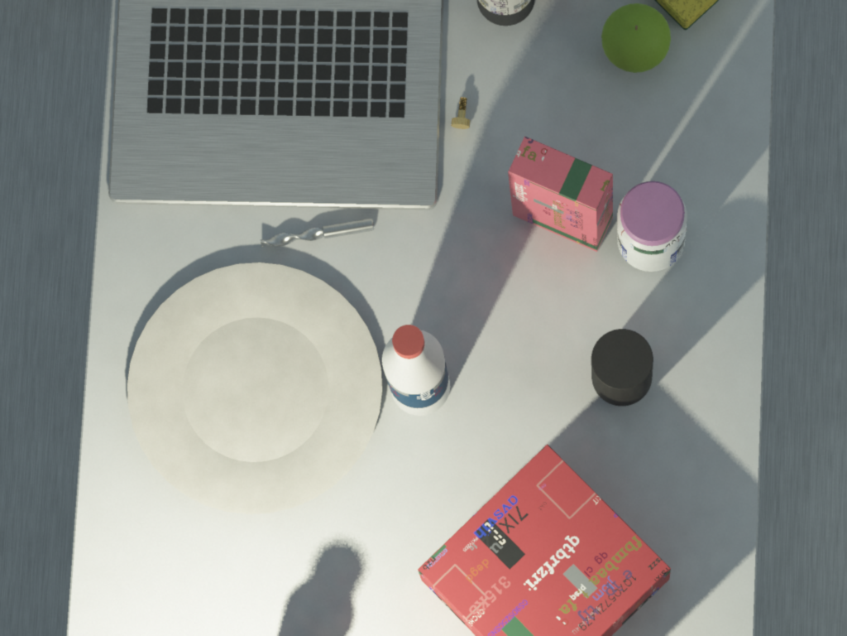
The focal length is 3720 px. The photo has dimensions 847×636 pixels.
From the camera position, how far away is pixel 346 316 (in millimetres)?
3731

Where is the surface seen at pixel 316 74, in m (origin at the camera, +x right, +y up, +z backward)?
(-0.109, 0.247, -3.785)

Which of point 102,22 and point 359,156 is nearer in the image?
point 359,156

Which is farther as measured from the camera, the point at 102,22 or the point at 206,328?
the point at 102,22

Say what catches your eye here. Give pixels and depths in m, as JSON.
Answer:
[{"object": "jar", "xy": [651, 226], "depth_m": 3.624}]

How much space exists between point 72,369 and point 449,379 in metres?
1.073

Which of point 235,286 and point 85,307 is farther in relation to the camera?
point 85,307

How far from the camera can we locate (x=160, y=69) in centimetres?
379.4

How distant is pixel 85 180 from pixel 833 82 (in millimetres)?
959

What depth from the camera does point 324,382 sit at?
3728 mm

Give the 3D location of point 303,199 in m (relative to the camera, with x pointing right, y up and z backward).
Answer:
(-0.121, 0.120, -3.759)

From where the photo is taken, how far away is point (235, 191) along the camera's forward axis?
148.21 inches

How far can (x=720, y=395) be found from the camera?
370.9 centimetres

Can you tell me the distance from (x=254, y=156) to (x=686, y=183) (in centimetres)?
43.8

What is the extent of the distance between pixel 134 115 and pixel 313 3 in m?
0.216

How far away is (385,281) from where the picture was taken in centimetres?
375.0

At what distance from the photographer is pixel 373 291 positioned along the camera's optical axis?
374.9 centimetres

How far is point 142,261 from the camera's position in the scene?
12.359 feet
